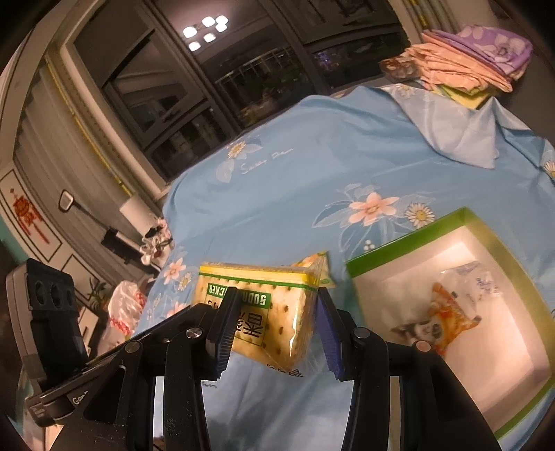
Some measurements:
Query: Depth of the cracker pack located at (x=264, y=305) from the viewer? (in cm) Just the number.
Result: 11.0
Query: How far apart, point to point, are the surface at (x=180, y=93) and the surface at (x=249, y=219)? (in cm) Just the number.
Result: 104.6
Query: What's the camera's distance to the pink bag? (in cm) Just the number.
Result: 77.8
